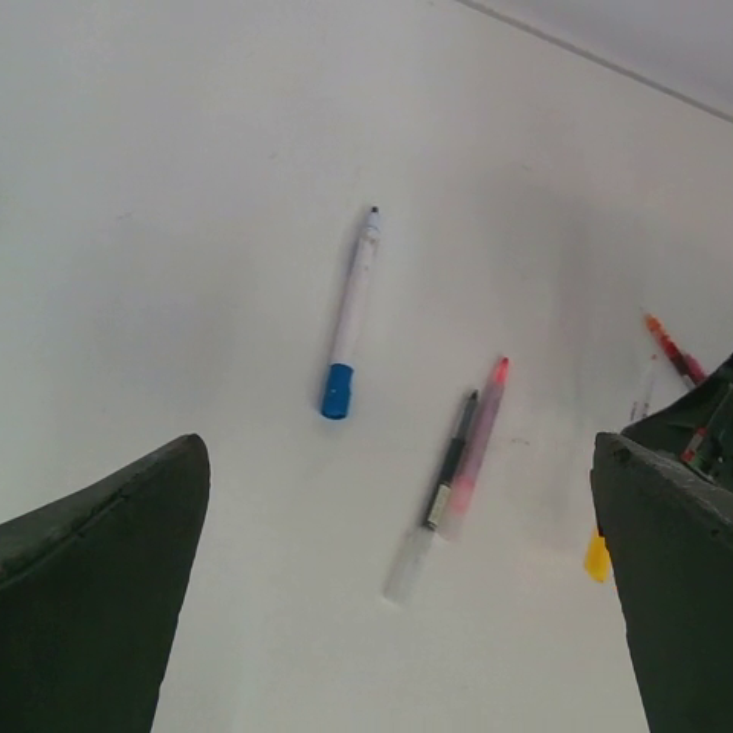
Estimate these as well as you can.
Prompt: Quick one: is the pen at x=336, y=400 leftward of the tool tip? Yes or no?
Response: yes

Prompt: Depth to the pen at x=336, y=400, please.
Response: 401 millimeters

